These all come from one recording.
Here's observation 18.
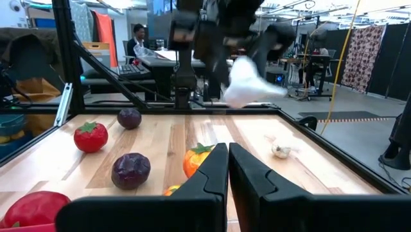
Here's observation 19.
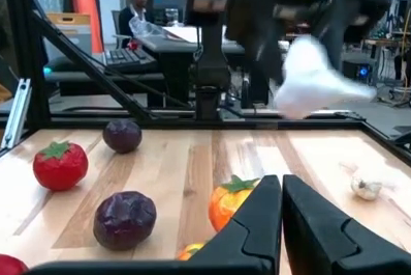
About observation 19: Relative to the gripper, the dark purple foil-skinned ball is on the left.
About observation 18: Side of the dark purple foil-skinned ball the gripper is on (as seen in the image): right
